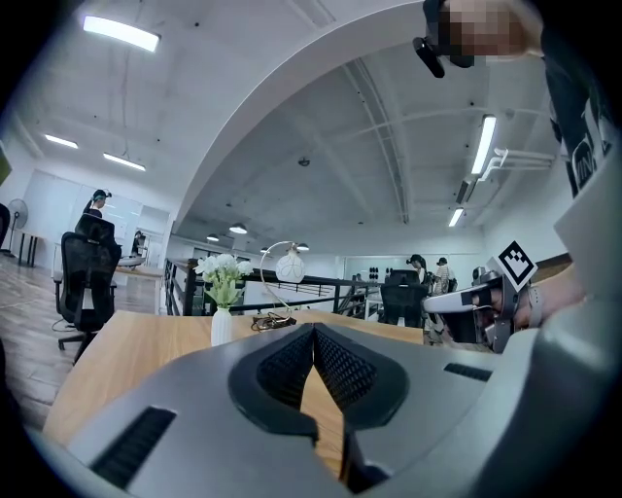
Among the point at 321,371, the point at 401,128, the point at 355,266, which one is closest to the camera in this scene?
the point at 321,371

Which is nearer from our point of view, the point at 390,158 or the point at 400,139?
the point at 400,139

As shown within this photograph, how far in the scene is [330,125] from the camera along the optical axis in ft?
6.981

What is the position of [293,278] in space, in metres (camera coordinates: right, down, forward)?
(-0.076, 0.123, 0.607)

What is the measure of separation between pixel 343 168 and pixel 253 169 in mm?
2218

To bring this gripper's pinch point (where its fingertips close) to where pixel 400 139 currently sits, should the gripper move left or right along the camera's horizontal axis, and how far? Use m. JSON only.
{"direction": "right", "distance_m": 1.581}

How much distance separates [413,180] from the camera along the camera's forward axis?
2966 mm

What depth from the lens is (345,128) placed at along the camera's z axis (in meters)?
2.145

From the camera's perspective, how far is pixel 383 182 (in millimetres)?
3322

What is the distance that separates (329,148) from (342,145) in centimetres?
25.9

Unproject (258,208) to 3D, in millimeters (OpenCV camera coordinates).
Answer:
(-1831, -1415, 4790)

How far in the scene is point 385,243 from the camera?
17.825 feet

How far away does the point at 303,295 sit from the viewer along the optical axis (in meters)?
6.736

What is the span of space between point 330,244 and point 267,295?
403.9 cm

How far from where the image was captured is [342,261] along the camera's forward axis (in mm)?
6532

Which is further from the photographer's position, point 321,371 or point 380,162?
point 380,162

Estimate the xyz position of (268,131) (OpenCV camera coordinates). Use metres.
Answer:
(-0.806, -2.248, 2.288)

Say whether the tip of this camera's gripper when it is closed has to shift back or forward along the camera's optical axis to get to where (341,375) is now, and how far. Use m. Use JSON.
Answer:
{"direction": "back", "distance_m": 0.038}

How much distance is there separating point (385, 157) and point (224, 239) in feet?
22.626

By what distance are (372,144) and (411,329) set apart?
10.014 ft

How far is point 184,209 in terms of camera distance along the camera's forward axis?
2755 millimetres

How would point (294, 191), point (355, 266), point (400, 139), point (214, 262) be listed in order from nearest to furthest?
point (214, 262) → point (400, 139) → point (294, 191) → point (355, 266)

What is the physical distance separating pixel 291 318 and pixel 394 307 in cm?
142.5

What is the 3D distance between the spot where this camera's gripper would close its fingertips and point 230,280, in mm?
385

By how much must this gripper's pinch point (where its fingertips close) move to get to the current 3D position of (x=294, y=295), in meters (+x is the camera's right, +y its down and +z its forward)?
(-0.782, 2.152, 6.726)

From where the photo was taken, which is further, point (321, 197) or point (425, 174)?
point (321, 197)

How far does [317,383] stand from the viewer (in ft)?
0.903
